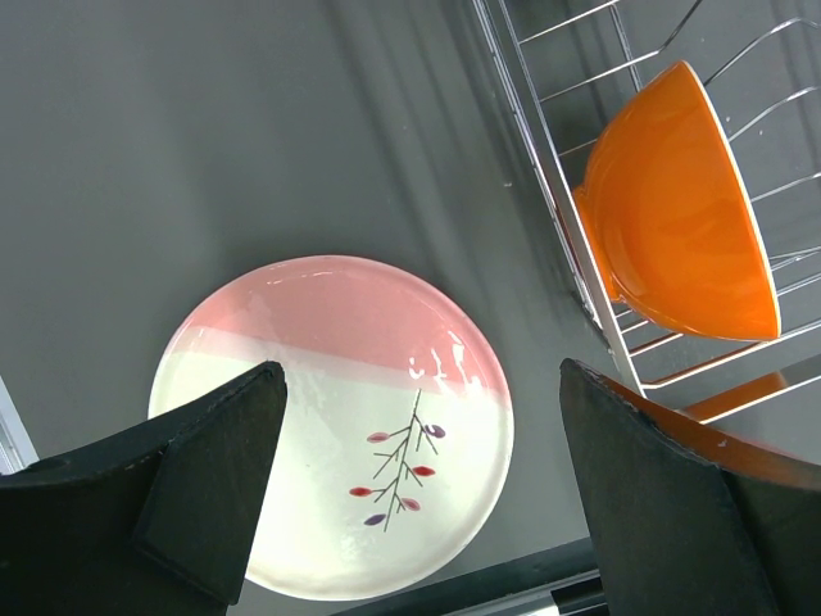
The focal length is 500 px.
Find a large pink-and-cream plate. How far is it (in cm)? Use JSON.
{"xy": [391, 461], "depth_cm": 29.8}
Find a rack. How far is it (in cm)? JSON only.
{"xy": [736, 375], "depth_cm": 30.1}
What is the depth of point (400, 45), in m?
0.269
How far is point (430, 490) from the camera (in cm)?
30.1
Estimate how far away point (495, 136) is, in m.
0.277
